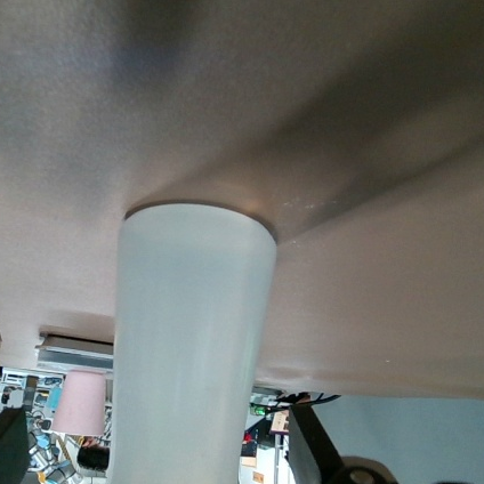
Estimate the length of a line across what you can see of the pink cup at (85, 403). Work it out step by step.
Actual size ≈ 6.4 cm
Edges: (59, 402), (104, 405)
Apparent size = √((104 - 59)² + (405 - 402)²) = 45 px
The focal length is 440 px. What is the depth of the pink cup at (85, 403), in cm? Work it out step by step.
Distance = focal length · actual size / apparent size = 440 · 6.4 / 45 = 62.6 cm
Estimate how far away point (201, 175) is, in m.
0.15
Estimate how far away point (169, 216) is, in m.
0.17
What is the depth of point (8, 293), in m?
0.38
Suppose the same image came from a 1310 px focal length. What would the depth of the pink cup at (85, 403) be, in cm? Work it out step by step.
Distance = focal length · actual size / apparent size = 1310 · 6.4 / 45 = 186.3 cm
